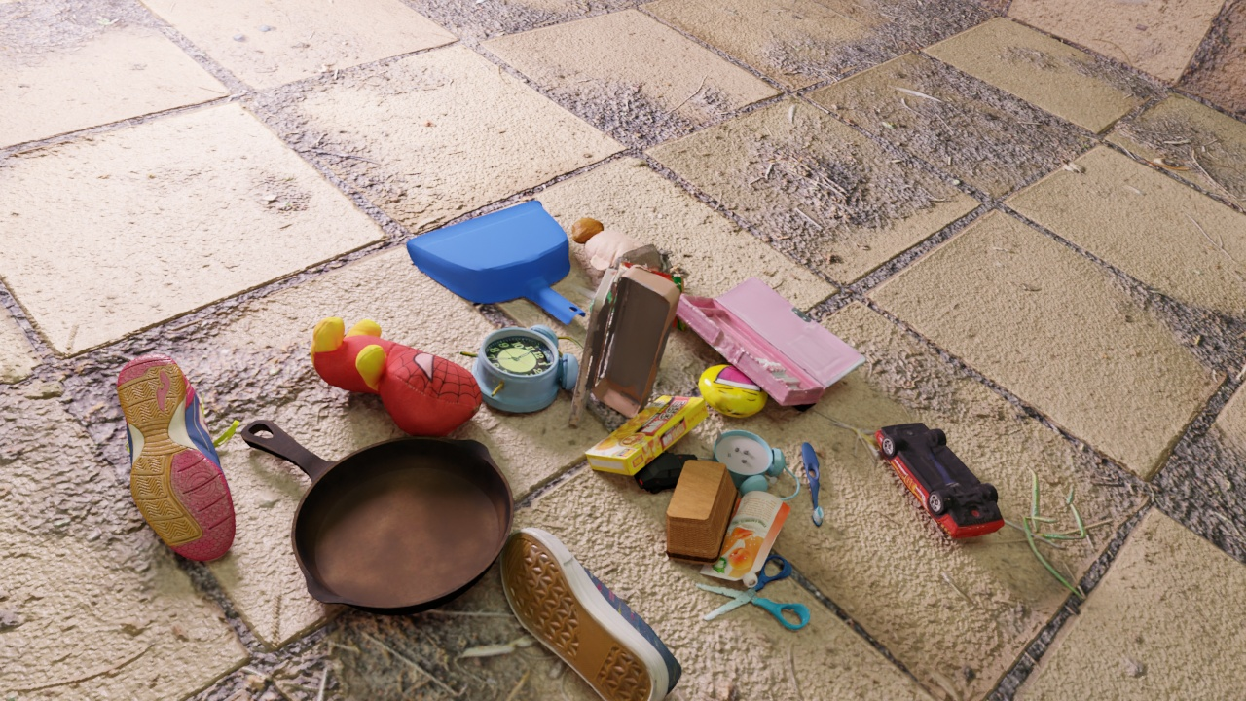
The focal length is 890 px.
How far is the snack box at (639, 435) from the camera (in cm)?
110.3
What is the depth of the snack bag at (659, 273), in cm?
128.6
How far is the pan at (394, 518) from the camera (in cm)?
97.4
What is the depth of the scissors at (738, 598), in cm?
99.3
